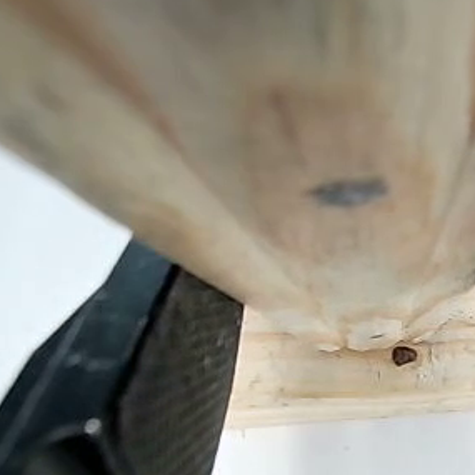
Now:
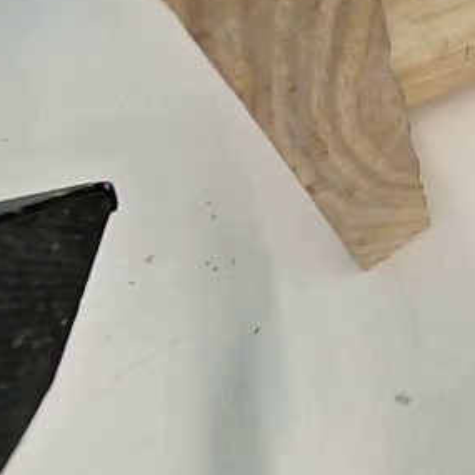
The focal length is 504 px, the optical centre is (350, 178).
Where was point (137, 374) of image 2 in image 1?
out of view
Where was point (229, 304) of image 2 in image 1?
out of view
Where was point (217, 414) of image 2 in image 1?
out of view
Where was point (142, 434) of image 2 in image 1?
out of view
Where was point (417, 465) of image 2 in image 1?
out of view
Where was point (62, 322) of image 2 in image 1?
on the gripper
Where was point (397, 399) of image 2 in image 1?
out of view
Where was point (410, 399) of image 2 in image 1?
out of view
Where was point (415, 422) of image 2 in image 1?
out of view
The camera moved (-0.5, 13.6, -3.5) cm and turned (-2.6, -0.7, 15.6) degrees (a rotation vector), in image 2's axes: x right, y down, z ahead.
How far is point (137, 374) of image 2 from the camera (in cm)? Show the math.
In image 1: out of view, so can't triangulate
Depth by eye ≈ 13.6 cm
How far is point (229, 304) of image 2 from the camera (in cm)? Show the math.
In image 1: out of view, so can't triangulate
Depth by eye ≈ 14.2 cm
